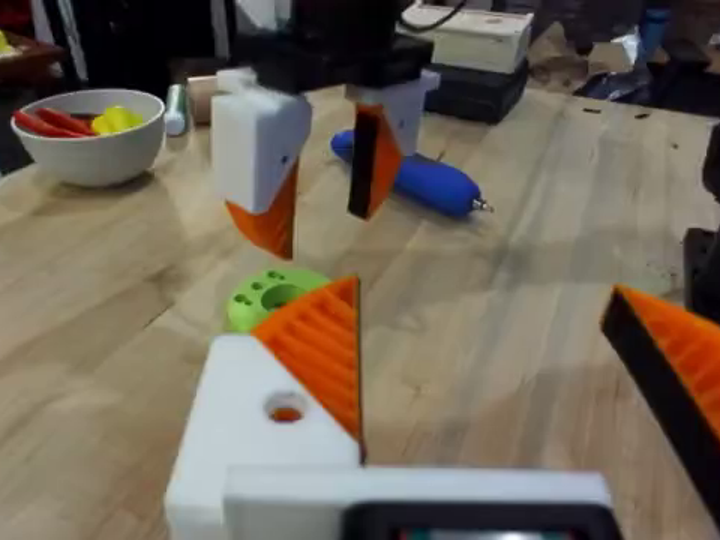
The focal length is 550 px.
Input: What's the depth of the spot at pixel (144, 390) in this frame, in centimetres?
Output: Roughly 36.6 cm from the viewpoint.
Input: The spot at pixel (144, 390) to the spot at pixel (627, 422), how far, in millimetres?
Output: Best guess: 321 mm.
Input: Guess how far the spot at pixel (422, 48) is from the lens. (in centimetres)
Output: That's 31.0 cm.
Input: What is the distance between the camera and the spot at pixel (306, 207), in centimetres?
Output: Roughly 57.4 cm from the viewpoint.
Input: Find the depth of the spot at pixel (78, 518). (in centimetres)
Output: 29.2 cm or so.
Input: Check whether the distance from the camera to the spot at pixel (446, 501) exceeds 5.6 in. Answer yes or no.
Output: No.
